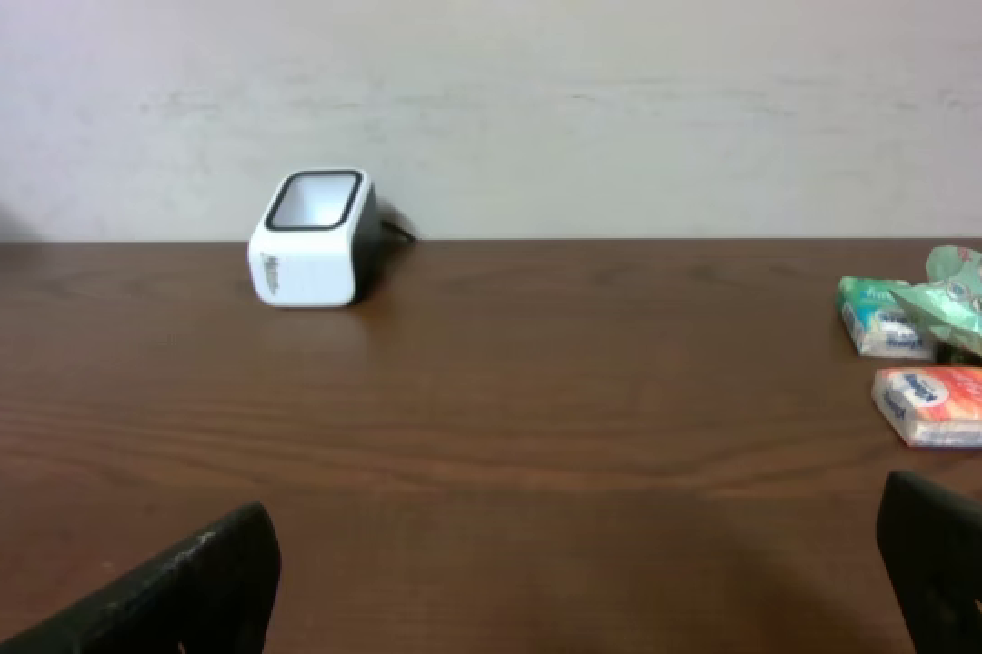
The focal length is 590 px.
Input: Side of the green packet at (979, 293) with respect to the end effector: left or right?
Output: right
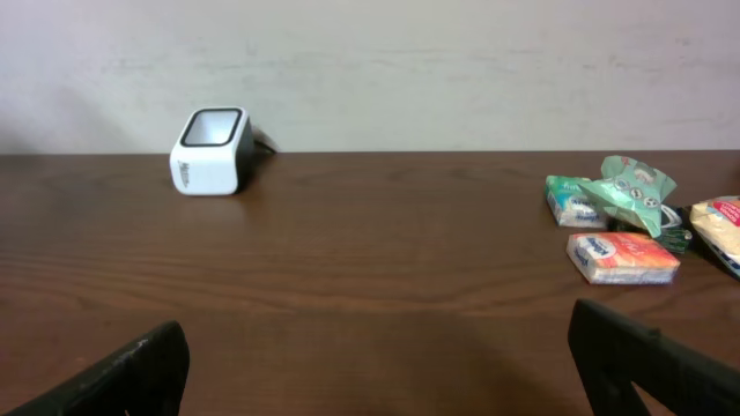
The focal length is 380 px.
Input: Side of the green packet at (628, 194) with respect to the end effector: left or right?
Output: right
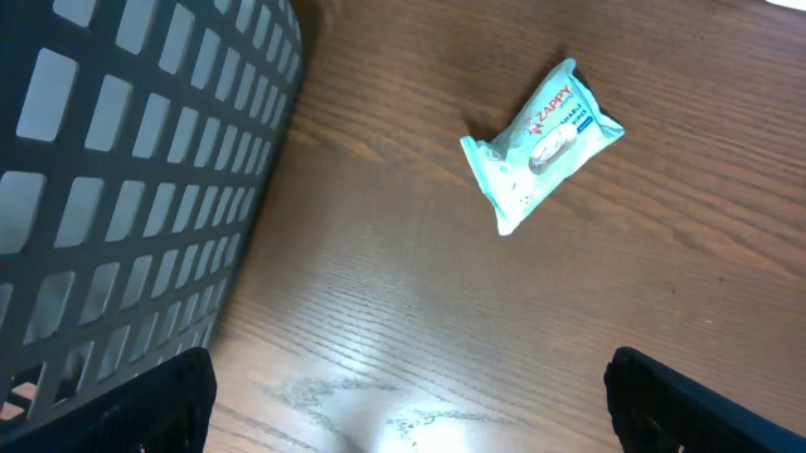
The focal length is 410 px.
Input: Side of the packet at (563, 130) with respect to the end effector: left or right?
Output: right
